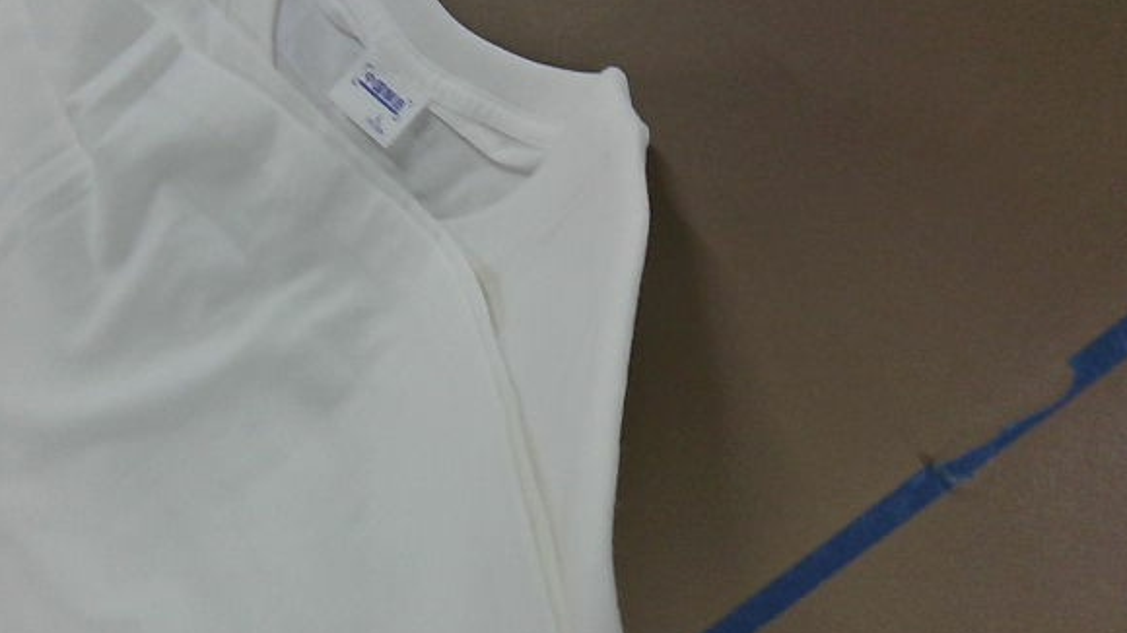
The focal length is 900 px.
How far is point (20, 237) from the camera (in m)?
0.36
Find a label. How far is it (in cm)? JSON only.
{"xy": [372, 94], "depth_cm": 32.7}
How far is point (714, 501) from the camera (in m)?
0.30
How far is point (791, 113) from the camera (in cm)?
29.5
